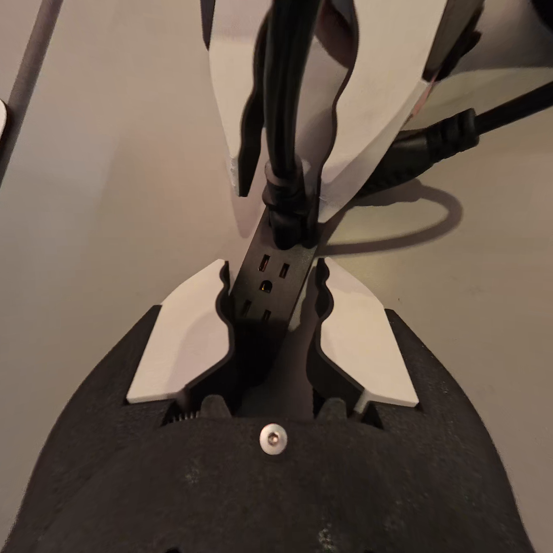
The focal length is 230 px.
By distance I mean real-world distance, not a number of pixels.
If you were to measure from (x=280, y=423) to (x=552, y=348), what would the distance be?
0.18m

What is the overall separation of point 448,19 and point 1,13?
1.296ft

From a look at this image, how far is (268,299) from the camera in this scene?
0.445ft

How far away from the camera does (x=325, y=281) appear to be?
10.6 cm

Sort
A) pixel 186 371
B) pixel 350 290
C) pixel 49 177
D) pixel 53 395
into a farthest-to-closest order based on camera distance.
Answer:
pixel 49 177 > pixel 53 395 > pixel 350 290 > pixel 186 371

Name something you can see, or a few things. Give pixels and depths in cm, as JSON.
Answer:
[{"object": "black plug", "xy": [287, 221], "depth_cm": 10.8}, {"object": "black power strip", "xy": [269, 287], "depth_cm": 13.8}, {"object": "grey table", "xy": [104, 209], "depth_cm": 18.3}]

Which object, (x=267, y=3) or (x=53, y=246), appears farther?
(x=53, y=246)

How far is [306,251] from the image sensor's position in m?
0.13

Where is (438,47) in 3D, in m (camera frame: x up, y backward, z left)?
(0.066, -0.067, -0.047)

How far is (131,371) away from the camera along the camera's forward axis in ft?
0.22

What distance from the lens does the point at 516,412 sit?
0.13m

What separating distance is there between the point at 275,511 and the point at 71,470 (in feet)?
0.14

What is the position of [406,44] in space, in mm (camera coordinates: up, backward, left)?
(69, -69, -39)

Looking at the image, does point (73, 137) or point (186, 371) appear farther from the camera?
point (73, 137)

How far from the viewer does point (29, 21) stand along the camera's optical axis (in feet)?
0.71

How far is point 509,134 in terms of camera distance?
0.493ft

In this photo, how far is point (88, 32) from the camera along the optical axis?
0.21m
